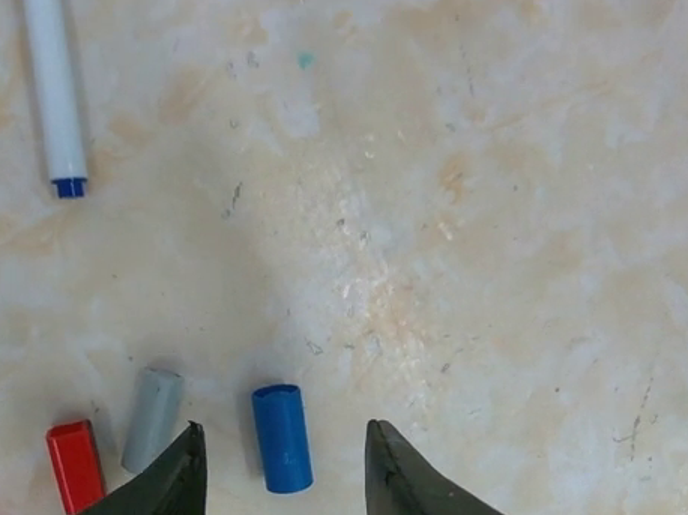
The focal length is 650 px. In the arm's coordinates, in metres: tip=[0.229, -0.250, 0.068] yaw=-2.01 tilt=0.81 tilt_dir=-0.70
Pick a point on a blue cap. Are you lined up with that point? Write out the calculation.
Blue cap: at (278, 398)
Where the gripper would land, going straight down: (251, 404)
Gap right in the picture ≈ 0.007 m
Gap up in the picture ≈ 0.001 m
Picture right, in the arm's axes = (cos(yaw), sin(yaw)) = (cos(-2.01), sin(-2.01)) = (-0.425, -0.905)
Picture up, in the arm's axes = (-sin(yaw), cos(yaw)) = (0.905, -0.425)
Move = gap right × picture right + gap up × picture up = 0.007 × (-0.425, -0.905) + 0.001 × (0.905, -0.425) = (-0.002, -0.007) m
Goal = tip + move = (0.229, -0.250) + (-0.002, -0.007) = (0.227, -0.257) m
Length of the move = √((-0.002)² + (-0.007)²) = 0.007 m
Lined up (within 0.02 m)? 0.007 < 0.02, so yes
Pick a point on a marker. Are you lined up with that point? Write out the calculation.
Marker: at (62, 113)
Where the gripper would land, going straight down: (251, 404)
Gap right in the picture ≈ -0.051 m
Gap up in the picture ≈ 0.081 m
Picture right, in the arm's axes = (cos(yaw), sin(yaw)) = (cos(-2.01), sin(-2.01)) = (-0.425, -0.905)
Picture up, in the arm's axes = (-sin(yaw), cos(yaw)) = (0.905, -0.425)
Move = gap right × picture right + gap up × picture up = -0.051 × (-0.425, -0.905) + 0.081 × (0.905, -0.425) = (0.095, 0.012) m
Goal = tip + move = (0.229, -0.250) + (0.095, 0.012) = (0.324, -0.238) m
Length of the move = √(0.095² + 0.012²) = 0.096 m
Lined up (within 0.02 m)? 0.096 ≥ 0.02, so no
